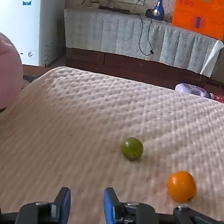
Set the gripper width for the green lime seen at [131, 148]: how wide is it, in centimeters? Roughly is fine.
3 cm.

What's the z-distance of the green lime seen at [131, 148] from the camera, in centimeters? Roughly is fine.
27 cm.

